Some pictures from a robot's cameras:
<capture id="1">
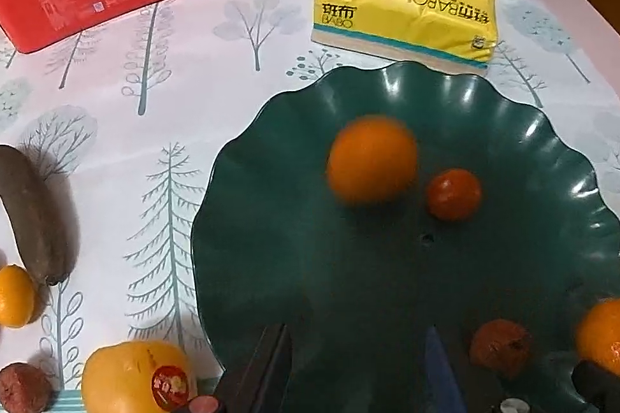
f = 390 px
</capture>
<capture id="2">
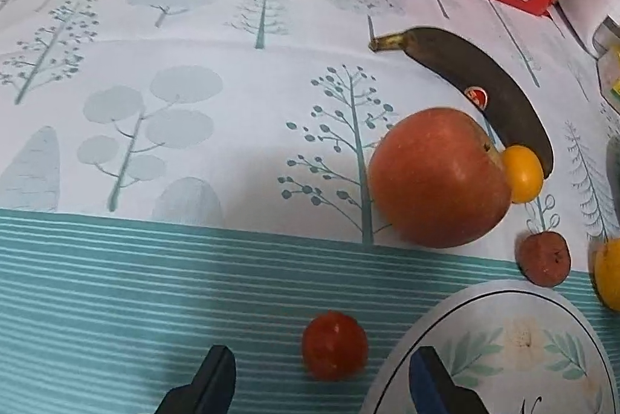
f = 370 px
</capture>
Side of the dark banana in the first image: left.
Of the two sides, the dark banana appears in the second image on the right.
